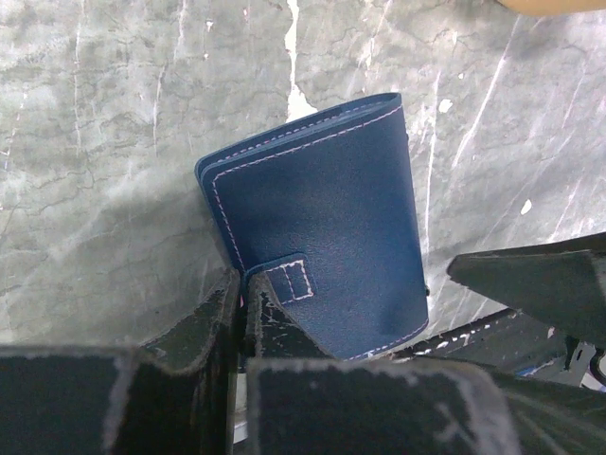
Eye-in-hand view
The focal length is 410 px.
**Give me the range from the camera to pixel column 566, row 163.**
27.4 cm

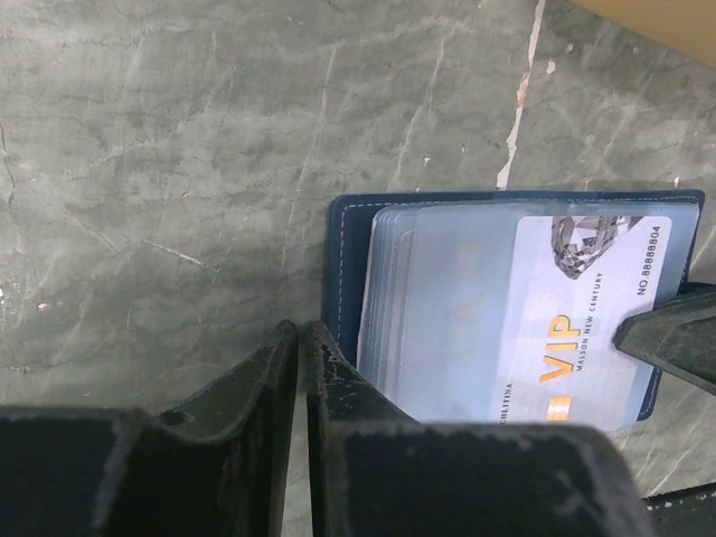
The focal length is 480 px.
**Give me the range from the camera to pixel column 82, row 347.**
12.7 cm

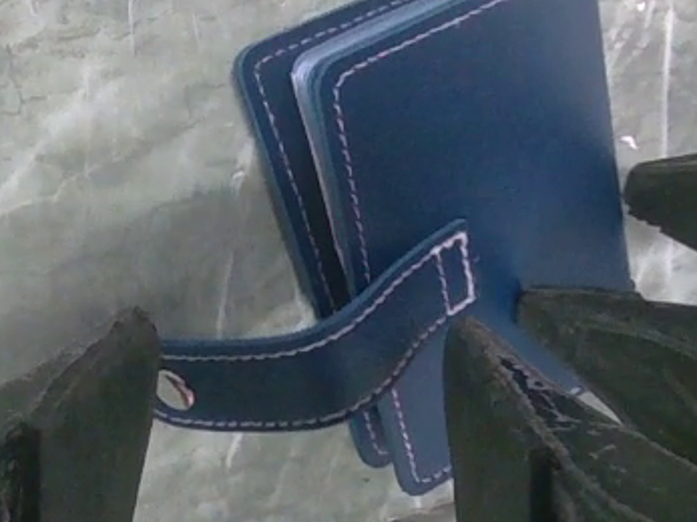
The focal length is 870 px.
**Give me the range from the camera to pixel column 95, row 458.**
11.1 cm

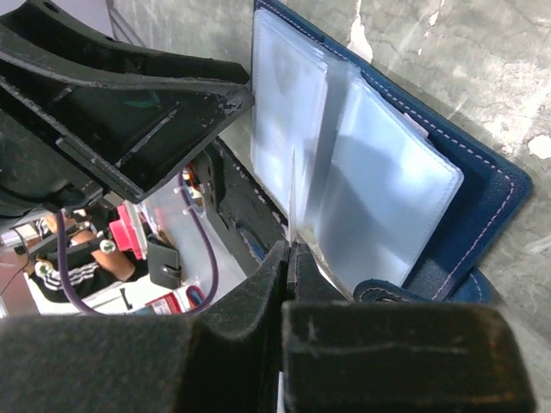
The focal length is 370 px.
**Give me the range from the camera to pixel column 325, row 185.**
17.8 cm

